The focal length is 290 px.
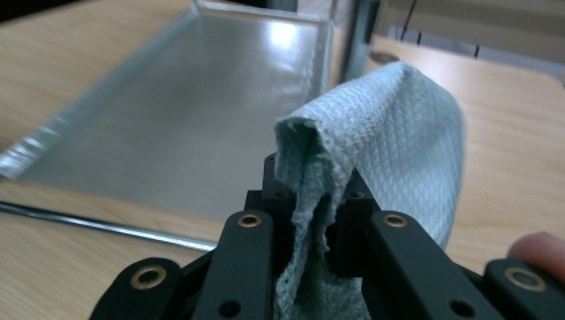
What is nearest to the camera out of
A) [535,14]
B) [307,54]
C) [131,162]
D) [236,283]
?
[236,283]

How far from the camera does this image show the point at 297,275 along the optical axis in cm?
7.5

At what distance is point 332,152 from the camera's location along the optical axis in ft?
0.262

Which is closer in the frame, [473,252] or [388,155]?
[388,155]

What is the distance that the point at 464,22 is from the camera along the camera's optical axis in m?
1.352

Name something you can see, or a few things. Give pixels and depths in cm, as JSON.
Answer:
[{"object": "cloth", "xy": [392, 154], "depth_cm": 12.3}]

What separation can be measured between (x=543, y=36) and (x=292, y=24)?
1.403 m

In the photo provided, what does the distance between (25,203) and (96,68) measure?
216 millimetres

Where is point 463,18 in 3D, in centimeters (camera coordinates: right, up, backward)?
(84.8, 66.3, -134.4)

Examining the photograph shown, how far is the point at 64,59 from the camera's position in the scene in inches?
14.92

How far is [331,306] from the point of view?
7.7 cm

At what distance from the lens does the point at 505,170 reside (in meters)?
0.281

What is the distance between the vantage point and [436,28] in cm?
140.7

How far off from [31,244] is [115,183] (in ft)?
0.216

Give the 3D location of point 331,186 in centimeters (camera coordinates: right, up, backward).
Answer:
(1.4, -0.7, -8.0)

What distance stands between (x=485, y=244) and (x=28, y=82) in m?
0.492

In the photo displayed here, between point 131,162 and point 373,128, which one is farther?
point 131,162

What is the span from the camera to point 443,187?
0.456 feet
